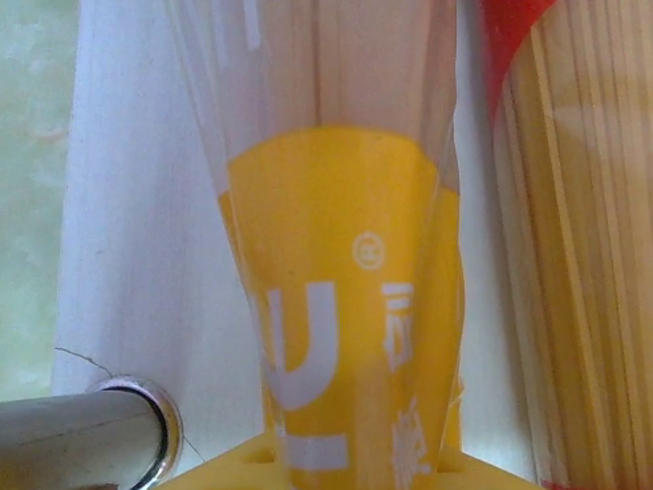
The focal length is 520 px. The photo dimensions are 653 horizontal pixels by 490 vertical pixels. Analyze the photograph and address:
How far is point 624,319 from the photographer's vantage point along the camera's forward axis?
0.098 meters

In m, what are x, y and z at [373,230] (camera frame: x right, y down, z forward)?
(0.005, -0.001, 0.054)

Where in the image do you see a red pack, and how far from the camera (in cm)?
[629, 215], 10.0 cm

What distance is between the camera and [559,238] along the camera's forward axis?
10.8 cm

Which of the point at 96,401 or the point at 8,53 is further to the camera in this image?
the point at 8,53

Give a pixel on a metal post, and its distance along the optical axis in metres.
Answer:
(45, 441), 0.093 metres

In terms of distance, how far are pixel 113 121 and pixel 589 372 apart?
138 millimetres

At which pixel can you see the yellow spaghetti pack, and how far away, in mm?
(337,282), 53 mm

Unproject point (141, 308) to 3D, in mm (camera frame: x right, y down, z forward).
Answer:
(-49, 17, 140)

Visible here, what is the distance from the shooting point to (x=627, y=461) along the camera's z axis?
9.4cm

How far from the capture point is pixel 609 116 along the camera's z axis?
105mm

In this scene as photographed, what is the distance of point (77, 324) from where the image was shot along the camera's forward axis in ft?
0.465

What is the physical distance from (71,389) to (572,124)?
13.9 cm

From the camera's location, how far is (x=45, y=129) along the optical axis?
228 millimetres

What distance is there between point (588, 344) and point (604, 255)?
0.018 metres

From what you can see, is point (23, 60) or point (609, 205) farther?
point (23, 60)

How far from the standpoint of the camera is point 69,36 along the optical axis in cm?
23.5

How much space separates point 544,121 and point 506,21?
2.7 cm

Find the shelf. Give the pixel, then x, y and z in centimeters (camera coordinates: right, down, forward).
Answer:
(138, 215), at (-5.1, -0.8, 14.6)

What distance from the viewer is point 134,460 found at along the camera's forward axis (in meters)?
0.117

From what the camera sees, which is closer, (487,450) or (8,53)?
(487,450)
